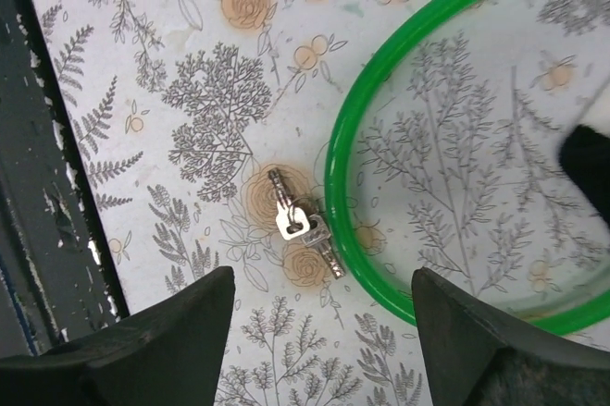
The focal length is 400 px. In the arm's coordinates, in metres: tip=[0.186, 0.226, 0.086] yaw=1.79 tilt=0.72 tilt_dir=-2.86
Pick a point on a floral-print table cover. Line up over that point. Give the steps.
Floral-print table cover: pixel (205, 82)
Where the gripper would land: (331, 239)
Error right in the image ~ -0.070 m
Error up in the image ~ 0.086 m
Image right, in the arm's axes = (cos(yaw), sin(yaw)) = (cos(1.79), sin(1.79)) = (-0.217, 0.976)
Image up, in the arm's axes = (-sin(yaw), cos(yaw)) = (-0.976, -0.217)
Move = error right * image right + error up * image up = -0.070 * (-0.217, 0.976) + 0.086 * (-0.976, -0.217) = (-0.069, -0.087) m
Target = tip + move = (0.186, 0.226) + (-0.069, -0.087) = (0.117, 0.139) m
Length of the move = sqrt((-0.069)**2 + (-0.087)**2) = 0.111 m
Lined up before the move (within 0.02 m)? 0.111 >= 0.02, so no
